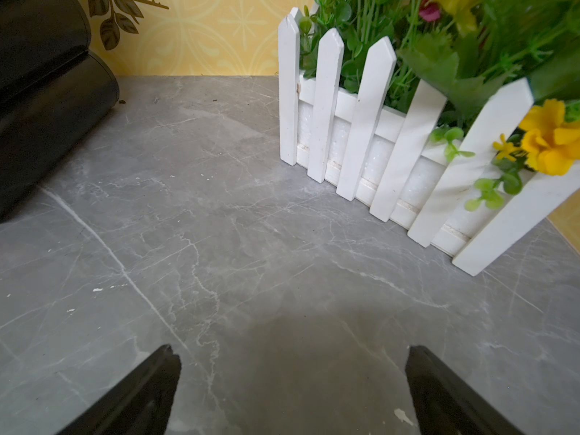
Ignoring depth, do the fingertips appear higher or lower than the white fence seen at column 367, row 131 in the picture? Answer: In the picture, the fingertips appear lower than the white fence seen at column 367, row 131.
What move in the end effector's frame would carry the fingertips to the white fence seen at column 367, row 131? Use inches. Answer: It's 2.2 inches to the right, 2.4 inches up and 5.0 inches forward.
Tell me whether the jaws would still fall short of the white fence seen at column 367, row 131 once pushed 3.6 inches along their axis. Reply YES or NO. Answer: YES
